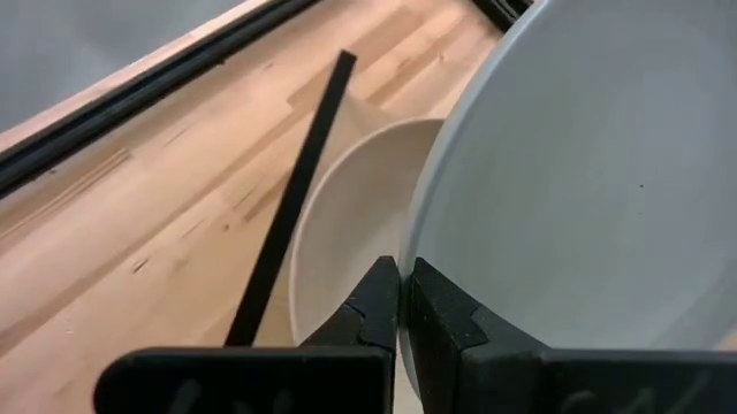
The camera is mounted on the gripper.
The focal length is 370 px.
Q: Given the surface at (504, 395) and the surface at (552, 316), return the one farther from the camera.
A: surface at (552, 316)
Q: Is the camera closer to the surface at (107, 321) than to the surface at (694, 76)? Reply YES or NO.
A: NO
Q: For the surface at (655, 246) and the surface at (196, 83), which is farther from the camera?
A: surface at (196, 83)
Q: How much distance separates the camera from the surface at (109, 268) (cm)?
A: 29.5
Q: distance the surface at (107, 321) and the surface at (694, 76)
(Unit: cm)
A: 37.6
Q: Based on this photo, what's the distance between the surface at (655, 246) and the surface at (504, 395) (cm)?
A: 15.6
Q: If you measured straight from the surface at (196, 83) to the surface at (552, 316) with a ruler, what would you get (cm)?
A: 36.3
